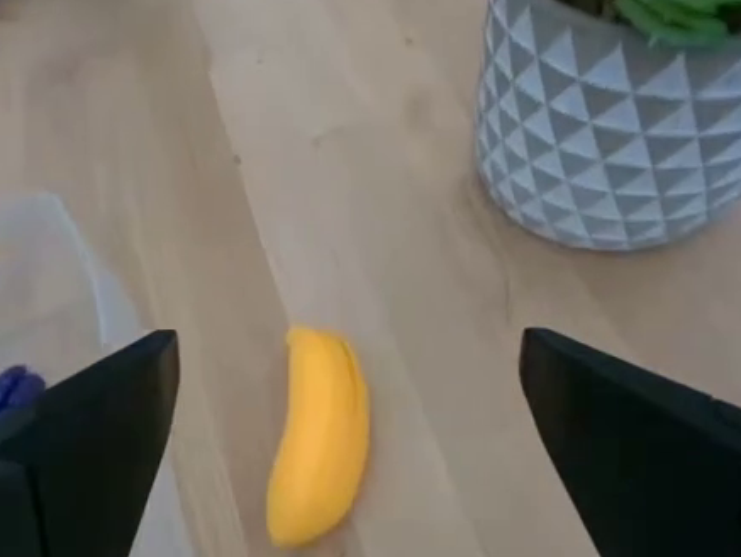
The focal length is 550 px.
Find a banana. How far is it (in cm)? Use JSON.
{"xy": [321, 457], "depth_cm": 22.1}
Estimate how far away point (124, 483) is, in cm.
8.1
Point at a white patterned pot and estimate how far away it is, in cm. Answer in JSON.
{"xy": [635, 129], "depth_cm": 19.2}
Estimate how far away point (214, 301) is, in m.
0.30
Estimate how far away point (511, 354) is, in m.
0.25
